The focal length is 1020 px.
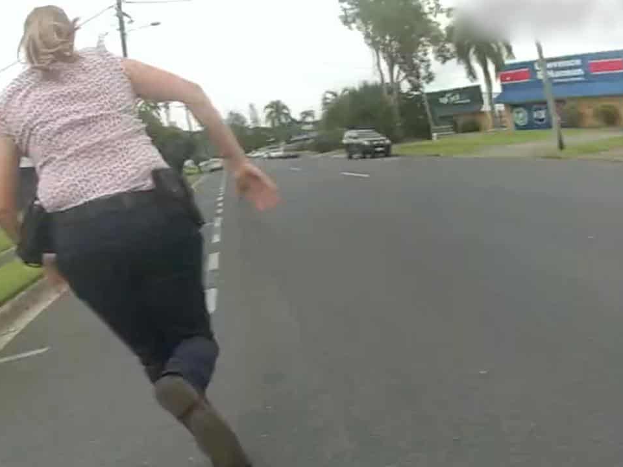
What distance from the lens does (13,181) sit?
3577 mm

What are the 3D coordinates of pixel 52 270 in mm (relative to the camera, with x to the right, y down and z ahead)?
(-951, 135, 3728)

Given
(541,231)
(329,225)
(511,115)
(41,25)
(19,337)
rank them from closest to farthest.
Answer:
(41,25) → (19,337) → (541,231) → (329,225) → (511,115)

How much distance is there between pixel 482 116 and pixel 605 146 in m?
36.4

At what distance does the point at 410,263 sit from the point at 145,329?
20.4 ft

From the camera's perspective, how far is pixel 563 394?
15.7 feet

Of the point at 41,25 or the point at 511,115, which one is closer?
the point at 41,25

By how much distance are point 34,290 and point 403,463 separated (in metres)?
8.34

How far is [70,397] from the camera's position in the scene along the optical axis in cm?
599

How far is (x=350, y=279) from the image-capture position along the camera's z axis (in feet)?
30.1

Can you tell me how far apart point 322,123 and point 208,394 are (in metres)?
74.4

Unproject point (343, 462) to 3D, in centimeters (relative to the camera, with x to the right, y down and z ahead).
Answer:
(13, 94, 418)

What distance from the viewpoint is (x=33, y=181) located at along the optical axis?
3.72 metres

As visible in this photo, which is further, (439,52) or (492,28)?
(439,52)

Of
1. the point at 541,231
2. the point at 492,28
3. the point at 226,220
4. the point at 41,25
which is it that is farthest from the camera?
the point at 226,220

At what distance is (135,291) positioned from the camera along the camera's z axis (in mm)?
3508

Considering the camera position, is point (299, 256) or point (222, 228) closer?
point (299, 256)

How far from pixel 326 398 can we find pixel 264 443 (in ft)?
2.29

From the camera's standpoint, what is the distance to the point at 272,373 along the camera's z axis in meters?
5.92

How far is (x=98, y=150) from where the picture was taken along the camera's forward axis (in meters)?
3.40

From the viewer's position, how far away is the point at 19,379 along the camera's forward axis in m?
6.80

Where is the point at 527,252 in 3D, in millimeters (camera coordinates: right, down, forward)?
(2018, 179, 9559)

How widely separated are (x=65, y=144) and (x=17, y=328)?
6198mm
